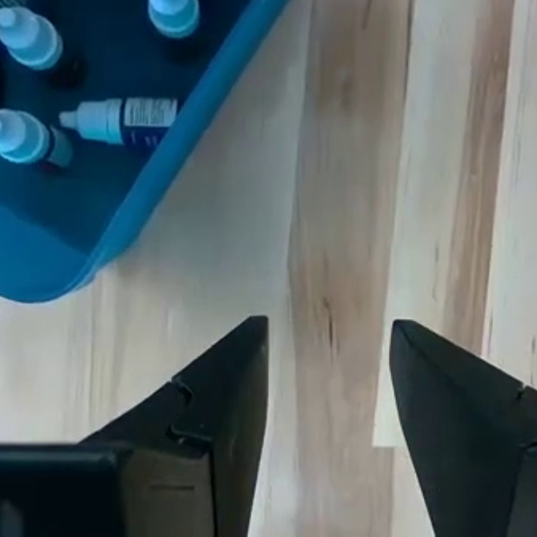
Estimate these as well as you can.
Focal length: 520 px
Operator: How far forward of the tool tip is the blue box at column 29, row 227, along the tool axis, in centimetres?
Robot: 10.3 centimetres
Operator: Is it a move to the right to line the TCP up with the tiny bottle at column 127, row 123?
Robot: no
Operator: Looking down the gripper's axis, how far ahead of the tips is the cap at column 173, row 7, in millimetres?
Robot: 97 millimetres
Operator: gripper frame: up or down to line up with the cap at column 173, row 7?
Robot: up
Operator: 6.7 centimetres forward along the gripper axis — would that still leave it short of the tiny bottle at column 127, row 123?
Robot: yes
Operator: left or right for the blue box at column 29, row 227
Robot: left
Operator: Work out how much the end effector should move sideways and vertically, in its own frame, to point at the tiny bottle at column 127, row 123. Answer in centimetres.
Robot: left by 7.3 centimetres; up by 3.6 centimetres
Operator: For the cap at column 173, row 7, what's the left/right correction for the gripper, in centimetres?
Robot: left by 5.1 centimetres
